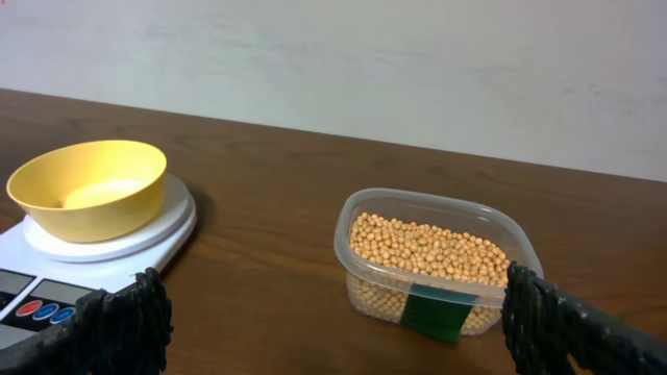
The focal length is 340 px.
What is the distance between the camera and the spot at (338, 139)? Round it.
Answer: 61 centimetres or so.
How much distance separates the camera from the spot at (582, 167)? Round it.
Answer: 59 centimetres or so.
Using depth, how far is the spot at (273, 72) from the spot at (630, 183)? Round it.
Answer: About 62 centimetres.
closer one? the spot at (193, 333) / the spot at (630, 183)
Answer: The spot at (193, 333) is nearer the lens.
